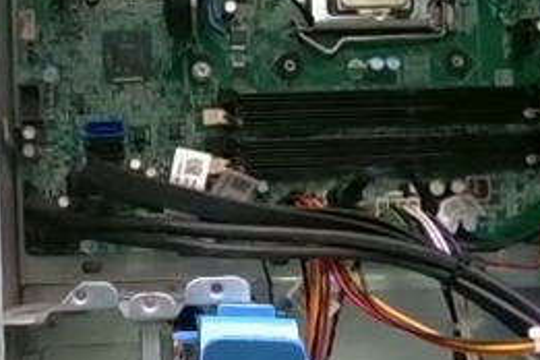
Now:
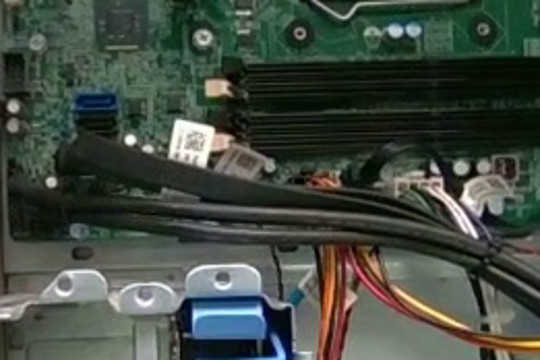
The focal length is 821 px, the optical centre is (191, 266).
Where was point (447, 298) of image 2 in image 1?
[421, 307]
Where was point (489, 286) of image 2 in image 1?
[459, 296]
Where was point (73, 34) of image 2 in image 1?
[83, 66]
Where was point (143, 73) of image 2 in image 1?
[147, 102]
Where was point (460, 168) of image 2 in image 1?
[436, 188]
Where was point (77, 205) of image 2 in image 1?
[87, 224]
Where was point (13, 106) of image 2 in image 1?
[28, 133]
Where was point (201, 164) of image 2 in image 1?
[200, 187]
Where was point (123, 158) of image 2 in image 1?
[129, 182]
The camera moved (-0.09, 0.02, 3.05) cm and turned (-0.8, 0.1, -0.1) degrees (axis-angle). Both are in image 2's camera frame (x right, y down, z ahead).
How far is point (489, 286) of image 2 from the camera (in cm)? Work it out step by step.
Match in image 1: (459, 296)
Lens distortion: small
Corrected for the turn = (459, 296) rotated by (0.8, -0.1, 0.1) degrees = (457, 285)
Shift in x = 457 - 489 = -32 px
Pixels from centre = 457 - 191 = 266 px
Depth = (focal length * move right - pixels from centre * move ahead) / shift = (821 * (-0.09) - 266 * 3.05) / (-32) = (-73.89 - 811.3) / (-32) = -885.19 / (-32) = 27.7 cm
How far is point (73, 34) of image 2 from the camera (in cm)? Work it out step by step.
Match in image 1: (83, 66)
Lens distortion: small
Corrected for the turn = (83, 66) rotated by (0.8, -0.1, 0.1) degrees = (82, 54)
Shift in y = 54 - 34 = 20 px
Pixels from centre = 54 - 266 = -212 px
Depth = (focal length * move down - pixels from centre * move ahead) / shift = (821 * 0.02 - (-212) * 3.05) / 20 = (16.42 - (-646.6)) / 20 = 663.02 / 20 = 33.2 cm
